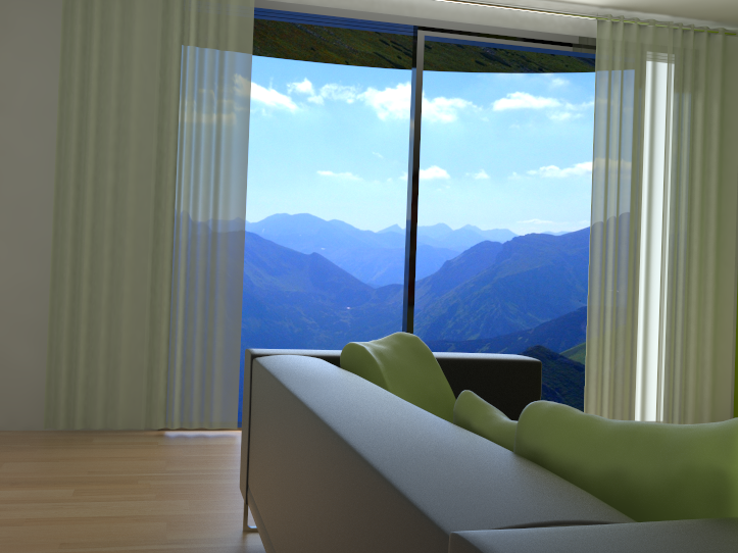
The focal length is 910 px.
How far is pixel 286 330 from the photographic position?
11503 millimetres

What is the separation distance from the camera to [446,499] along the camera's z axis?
3.41 feet

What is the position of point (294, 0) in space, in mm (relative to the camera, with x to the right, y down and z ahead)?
(-434, -1611, 5286)

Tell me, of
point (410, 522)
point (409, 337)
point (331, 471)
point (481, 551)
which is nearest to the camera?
point (481, 551)

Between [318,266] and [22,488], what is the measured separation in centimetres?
805

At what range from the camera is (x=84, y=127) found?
4.94 meters

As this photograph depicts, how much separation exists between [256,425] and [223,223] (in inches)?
98.5

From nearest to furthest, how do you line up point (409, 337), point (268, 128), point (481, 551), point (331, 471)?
1. point (481, 551)
2. point (331, 471)
3. point (409, 337)
4. point (268, 128)

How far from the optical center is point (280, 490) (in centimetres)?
214

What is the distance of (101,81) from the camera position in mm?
4957

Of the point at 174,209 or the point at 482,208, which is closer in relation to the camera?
the point at 174,209

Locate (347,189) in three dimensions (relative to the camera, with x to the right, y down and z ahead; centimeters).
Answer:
(-27, -113, 1168)

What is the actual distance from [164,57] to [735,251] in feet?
12.5

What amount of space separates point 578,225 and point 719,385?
19.3 feet

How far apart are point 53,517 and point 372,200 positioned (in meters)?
8.77

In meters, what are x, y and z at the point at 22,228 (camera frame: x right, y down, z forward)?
(-1.87, -0.26, 4.96)

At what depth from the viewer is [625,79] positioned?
5.64 m

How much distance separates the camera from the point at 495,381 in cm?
309

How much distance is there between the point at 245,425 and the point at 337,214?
873 centimetres

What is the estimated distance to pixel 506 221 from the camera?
460 inches

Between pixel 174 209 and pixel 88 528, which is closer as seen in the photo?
pixel 88 528

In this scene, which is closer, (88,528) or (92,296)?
(88,528)

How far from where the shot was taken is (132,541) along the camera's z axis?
2.96 meters
